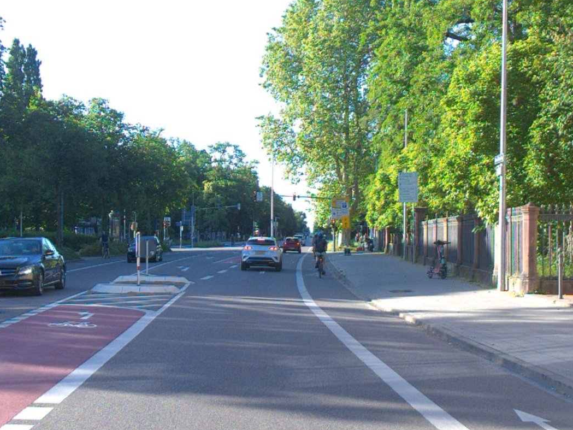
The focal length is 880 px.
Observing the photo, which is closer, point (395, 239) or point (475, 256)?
point (475, 256)

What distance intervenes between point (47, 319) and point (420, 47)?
84.3 ft

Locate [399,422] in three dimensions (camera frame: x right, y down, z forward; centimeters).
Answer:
(91, 161, 719)

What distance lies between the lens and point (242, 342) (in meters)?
12.5

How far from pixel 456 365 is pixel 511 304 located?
8262mm

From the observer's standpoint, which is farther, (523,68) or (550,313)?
(523,68)

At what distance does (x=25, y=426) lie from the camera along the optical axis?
671 cm

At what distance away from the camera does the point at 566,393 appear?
887 cm

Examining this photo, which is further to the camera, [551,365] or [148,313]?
[148,313]

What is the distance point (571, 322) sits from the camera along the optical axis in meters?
14.6

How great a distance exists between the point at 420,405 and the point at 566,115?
15.7 metres

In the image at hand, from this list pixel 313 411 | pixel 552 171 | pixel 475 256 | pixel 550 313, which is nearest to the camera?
pixel 313 411

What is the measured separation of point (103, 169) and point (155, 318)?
39.3m

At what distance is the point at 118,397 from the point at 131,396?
174 millimetres

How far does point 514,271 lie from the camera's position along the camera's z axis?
22.9 meters

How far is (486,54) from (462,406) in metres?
24.0

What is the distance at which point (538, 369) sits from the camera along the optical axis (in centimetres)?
999

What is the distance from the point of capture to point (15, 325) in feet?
45.4

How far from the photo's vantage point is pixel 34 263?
21704 millimetres

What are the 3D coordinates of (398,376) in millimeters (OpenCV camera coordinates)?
(1209, 1667, 9605)

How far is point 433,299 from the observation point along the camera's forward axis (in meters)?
20.5

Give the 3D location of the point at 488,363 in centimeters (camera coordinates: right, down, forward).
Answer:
(245, 172, 1087)

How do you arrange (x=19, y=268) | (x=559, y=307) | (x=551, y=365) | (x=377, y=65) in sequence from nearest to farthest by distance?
(x=551, y=365), (x=559, y=307), (x=19, y=268), (x=377, y=65)
